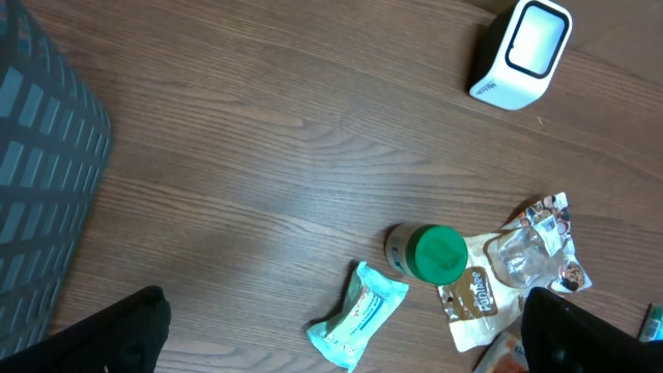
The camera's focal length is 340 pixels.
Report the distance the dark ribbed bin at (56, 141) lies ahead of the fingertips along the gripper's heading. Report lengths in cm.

17.0 cm

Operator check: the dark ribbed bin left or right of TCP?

left

